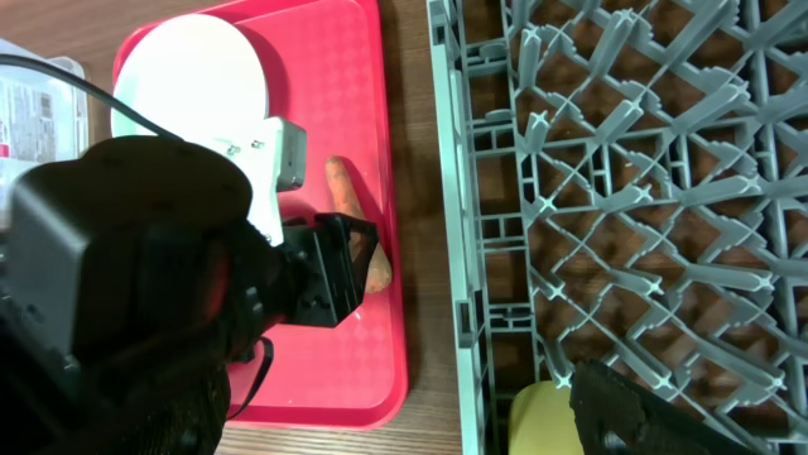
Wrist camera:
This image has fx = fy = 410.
gripper to the red tray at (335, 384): go left or go right?

It's left for the red tray.

Please tell me the depth of the red tray as seen from the camera. Give it in inches.

Its depth is about 14.7 inches.

For the gripper to line up with the red tray, what vertical move in the gripper's frame is needed? Give it in inches.

8.5 inches down in the tool frame.

